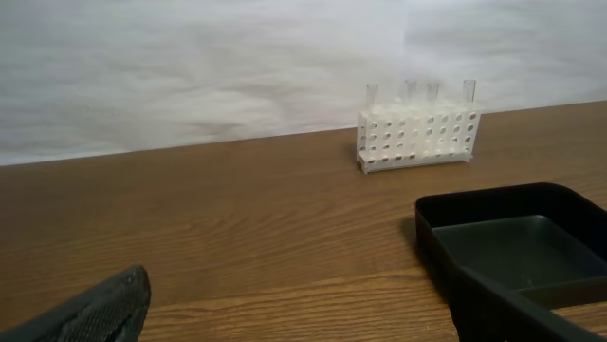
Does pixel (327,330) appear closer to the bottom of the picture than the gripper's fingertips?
yes
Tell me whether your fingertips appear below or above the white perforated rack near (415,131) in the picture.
below
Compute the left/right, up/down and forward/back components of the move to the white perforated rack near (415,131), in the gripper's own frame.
right by 17.0 centimeters, down by 7.8 centimeters and forward by 38.2 centimeters
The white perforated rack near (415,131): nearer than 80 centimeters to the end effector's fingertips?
yes
